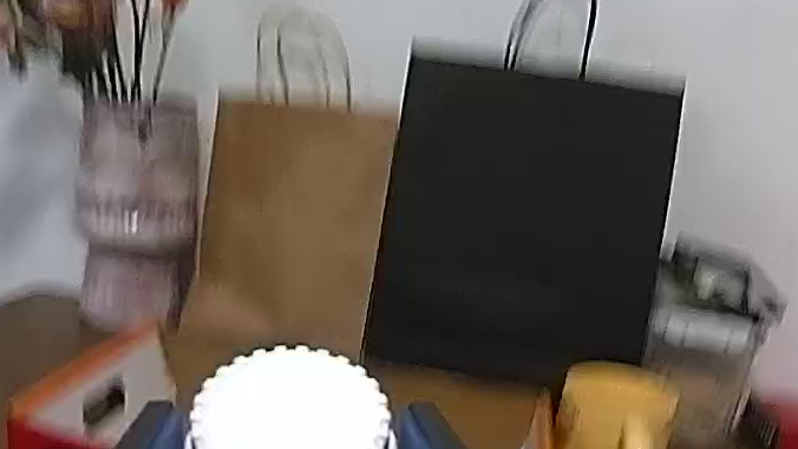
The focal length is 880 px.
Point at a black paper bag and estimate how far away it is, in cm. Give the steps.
Position in the image: (528, 187)
Opposite edges: (386, 199), (661, 243)
Size in the image = sqrt((661 - 386)^2 + (243 - 199)^2) = 278 px
Physical size: about 25.3 cm
Distance = focal length * physical size / size in the image = 880 * 25.3 / 278 = 80.1 cm
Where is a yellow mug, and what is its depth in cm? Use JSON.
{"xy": [614, 410], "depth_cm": 63.5}
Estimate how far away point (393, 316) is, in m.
0.82
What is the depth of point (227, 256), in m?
0.93
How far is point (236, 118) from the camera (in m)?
0.93
